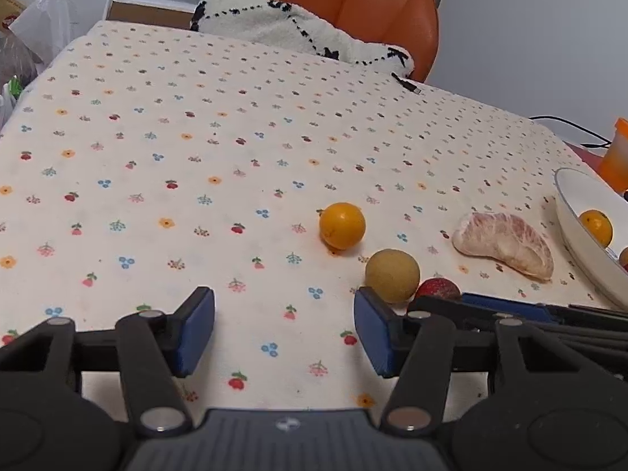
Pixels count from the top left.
If a scanner bar swept this photo starting at its right side, which would it pass over later, the small orange at (x=342, y=223) or the peeled pink pomelo segment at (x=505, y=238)?
the small orange
Mirror this picture across its horizontal midline: is the peeled pink pomelo segment now left or right of centre?
right
